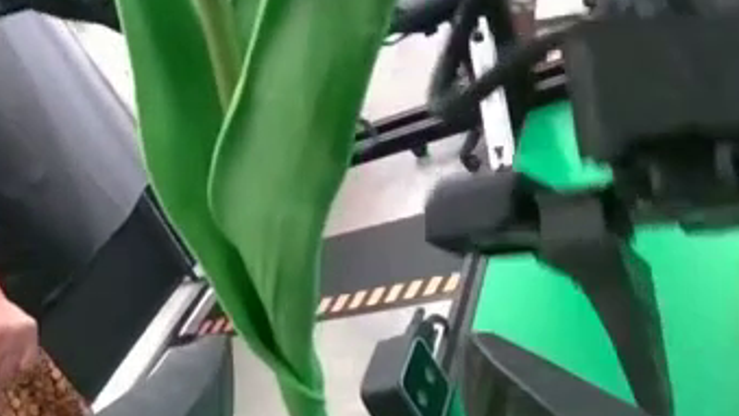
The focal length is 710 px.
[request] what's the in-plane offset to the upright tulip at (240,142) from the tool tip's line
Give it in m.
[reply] Jog 0.016 metres left and 0.037 metres up.
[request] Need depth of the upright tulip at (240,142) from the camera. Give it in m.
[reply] Its depth is about 0.086 metres.
